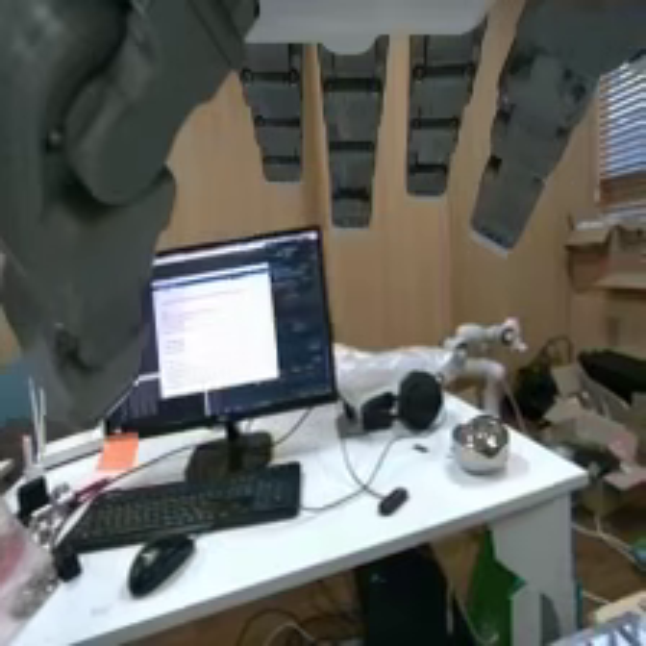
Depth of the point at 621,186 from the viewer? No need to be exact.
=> The depth is 2.84 m.
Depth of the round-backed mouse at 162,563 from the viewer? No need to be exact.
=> The depth is 0.62 m.
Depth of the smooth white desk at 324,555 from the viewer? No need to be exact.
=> The depth is 0.62 m.
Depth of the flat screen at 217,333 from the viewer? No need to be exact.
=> The depth is 0.94 m.
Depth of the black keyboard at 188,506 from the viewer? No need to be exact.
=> The depth is 0.77 m.
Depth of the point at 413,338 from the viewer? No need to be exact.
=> The depth is 2.67 m.
